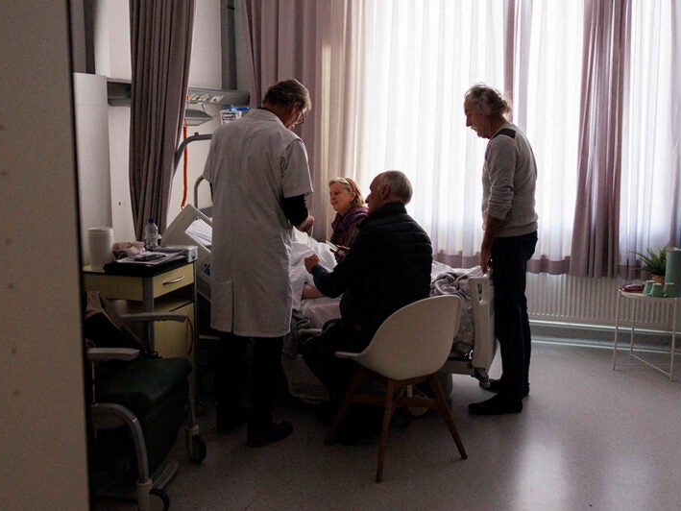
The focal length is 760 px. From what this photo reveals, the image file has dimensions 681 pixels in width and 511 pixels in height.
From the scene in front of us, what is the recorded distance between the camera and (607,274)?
4.55 m

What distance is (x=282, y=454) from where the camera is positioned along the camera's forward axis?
3089 mm

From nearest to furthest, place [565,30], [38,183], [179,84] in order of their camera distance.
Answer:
[38,183] < [179,84] < [565,30]

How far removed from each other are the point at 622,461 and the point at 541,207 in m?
2.01

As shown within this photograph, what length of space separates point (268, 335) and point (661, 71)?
2.86 metres

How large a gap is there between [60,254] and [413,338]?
189 centimetres

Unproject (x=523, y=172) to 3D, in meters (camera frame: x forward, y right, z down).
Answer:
(3.40, 0.83, -0.38)

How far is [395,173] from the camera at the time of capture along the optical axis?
9.96 ft

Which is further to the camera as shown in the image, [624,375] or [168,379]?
[624,375]

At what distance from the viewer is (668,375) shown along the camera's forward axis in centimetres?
408

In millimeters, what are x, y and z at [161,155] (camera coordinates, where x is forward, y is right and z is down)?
(3699, -847, -478)

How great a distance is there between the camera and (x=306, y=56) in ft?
16.2

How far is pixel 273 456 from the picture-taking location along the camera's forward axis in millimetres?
3074

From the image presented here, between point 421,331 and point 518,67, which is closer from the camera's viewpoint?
point 421,331

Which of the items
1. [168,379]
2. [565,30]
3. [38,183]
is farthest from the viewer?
[565,30]

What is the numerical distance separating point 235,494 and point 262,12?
3286 millimetres

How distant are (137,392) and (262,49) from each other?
305 centimetres

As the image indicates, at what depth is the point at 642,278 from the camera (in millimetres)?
4523

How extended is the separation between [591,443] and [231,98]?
9.95ft

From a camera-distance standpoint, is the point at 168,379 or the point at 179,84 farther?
the point at 179,84

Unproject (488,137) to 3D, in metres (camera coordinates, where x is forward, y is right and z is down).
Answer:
(3.54, 0.69, -0.55)

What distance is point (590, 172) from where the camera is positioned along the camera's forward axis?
14.7 ft

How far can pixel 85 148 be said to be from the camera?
140 inches
